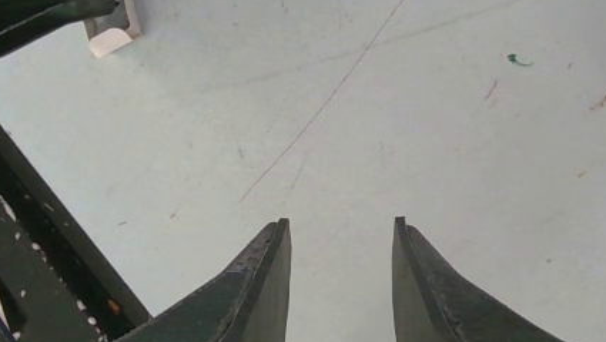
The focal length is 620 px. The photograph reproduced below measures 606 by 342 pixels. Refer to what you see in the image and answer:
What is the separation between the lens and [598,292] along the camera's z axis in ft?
0.90

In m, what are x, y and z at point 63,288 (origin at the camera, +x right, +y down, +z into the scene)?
(-0.155, 0.076, 0.411)

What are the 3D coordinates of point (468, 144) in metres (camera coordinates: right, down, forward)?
(0.083, -0.013, 0.303)

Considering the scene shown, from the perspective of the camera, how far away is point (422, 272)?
4.18 inches

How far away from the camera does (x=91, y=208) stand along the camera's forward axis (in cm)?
40.5

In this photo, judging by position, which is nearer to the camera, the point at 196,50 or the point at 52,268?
the point at 196,50

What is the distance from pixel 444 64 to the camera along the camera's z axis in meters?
0.31

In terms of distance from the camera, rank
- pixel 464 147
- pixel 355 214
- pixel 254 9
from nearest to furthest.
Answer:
pixel 464 147, pixel 355 214, pixel 254 9

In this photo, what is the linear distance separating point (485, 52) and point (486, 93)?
2.1cm

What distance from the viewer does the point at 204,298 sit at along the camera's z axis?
3.87 inches

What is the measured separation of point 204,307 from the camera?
0.309ft

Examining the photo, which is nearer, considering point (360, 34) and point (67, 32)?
point (360, 34)

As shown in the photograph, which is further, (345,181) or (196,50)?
(196,50)

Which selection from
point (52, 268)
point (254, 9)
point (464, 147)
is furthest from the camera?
point (52, 268)

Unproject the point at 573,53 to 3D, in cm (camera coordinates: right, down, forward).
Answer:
(12.9, -5.6, 28.3)

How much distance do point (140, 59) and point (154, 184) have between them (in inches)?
3.12

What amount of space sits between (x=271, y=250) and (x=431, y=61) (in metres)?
0.21

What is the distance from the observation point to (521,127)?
292 millimetres

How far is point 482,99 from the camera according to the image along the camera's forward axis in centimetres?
30.0

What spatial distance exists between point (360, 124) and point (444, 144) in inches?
1.85

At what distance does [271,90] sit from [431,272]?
0.841ft

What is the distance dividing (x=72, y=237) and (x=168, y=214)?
8.2 cm

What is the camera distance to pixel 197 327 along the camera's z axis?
0.281 feet
